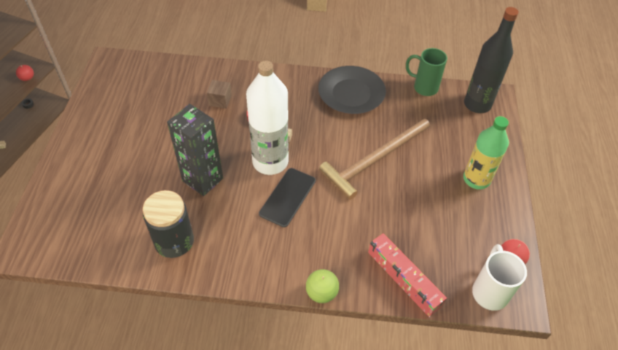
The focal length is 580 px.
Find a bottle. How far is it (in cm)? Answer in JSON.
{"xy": [268, 120], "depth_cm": 124.4}
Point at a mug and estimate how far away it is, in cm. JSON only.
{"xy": [428, 71], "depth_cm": 150.3}
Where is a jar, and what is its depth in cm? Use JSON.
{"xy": [168, 224], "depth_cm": 115.3}
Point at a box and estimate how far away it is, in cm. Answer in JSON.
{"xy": [407, 275], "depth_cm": 119.5}
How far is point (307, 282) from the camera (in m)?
1.182
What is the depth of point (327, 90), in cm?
155.9
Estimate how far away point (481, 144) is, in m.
1.284
